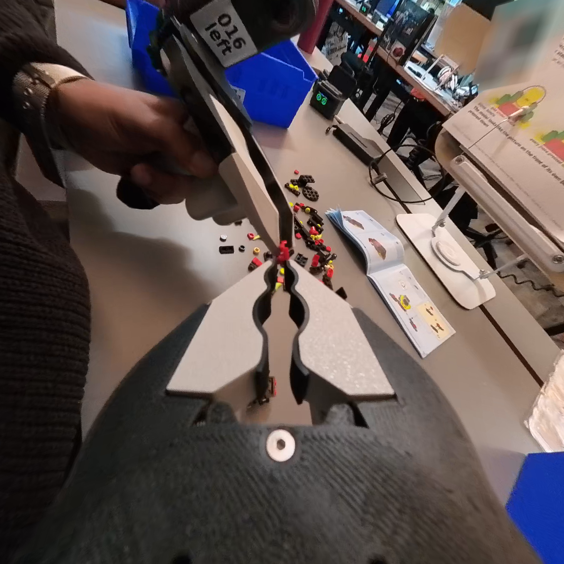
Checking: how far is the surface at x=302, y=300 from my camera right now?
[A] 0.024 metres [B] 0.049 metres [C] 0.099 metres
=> C
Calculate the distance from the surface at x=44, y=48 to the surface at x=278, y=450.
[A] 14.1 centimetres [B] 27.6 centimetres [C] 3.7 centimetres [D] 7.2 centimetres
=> B
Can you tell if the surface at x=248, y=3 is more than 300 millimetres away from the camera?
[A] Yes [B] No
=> B
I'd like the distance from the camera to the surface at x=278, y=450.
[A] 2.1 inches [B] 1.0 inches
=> A
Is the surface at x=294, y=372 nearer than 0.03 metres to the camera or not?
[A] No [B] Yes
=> A
